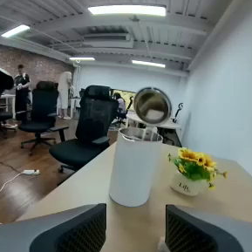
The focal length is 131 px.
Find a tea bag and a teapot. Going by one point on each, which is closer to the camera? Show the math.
Tea bag: at (163, 249), depth ≈ 26.1 cm
Teapot: at (134, 170), depth ≈ 35.6 cm
Comparison: 26.1 < 35.6
Closer: tea bag
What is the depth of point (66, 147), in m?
1.365
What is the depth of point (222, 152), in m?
1.322
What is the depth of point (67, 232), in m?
0.062
